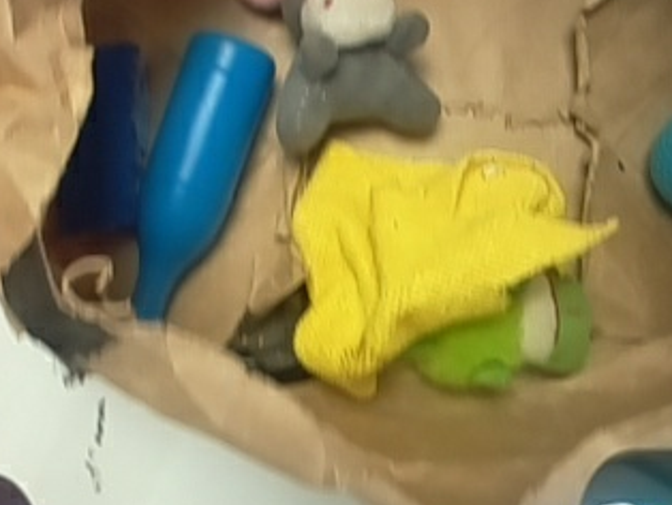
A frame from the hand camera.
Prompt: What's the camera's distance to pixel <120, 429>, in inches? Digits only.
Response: 10.5

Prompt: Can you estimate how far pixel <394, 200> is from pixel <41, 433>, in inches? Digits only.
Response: 6.5

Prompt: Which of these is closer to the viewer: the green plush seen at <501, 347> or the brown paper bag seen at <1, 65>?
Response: brown paper bag

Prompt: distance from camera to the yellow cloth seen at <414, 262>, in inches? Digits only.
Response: 8.5

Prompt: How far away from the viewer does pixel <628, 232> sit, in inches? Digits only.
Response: 10.6

